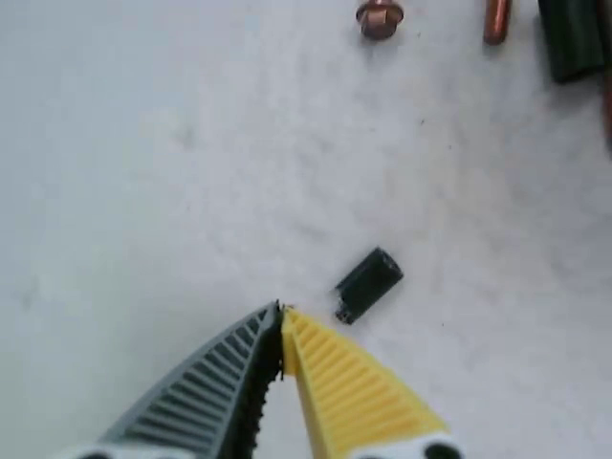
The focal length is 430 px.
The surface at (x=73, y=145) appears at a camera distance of 24.6 cm.
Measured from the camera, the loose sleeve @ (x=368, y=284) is 18.7 cm away.
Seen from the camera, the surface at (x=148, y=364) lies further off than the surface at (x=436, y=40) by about 4.7 cm.
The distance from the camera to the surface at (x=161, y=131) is 22.9 cm.
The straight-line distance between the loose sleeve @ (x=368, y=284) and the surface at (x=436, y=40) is 11.0 cm.
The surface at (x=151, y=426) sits 8.1 cm from the camera.
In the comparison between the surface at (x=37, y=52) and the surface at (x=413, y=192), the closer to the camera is the surface at (x=413, y=192).
